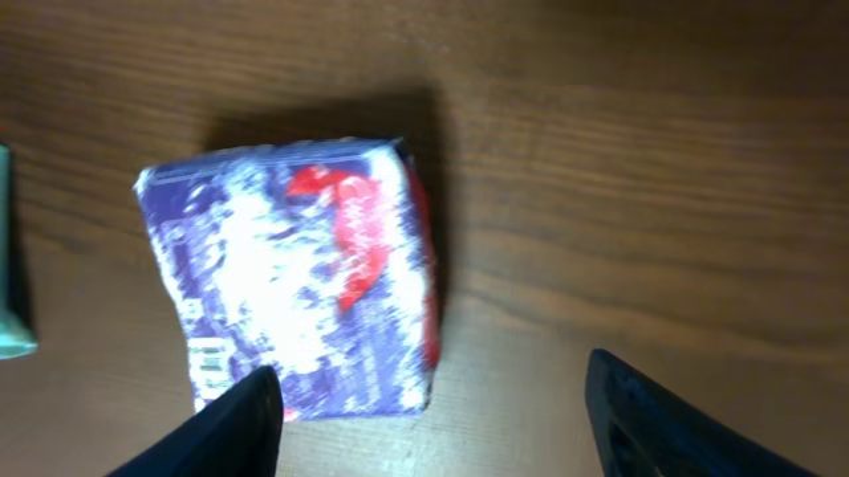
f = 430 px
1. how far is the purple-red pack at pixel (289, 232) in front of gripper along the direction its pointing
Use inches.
approx. 3.5 in
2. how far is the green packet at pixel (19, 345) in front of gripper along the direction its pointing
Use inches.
approx. 5.2 in
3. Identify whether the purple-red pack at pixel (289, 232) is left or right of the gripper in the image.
left
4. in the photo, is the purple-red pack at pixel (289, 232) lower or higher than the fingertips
higher
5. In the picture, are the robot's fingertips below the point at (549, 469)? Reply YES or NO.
NO
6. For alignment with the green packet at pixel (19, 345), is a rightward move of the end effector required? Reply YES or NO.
NO
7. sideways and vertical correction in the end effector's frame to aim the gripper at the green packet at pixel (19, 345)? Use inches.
9.5 in to the left, 3.7 in down
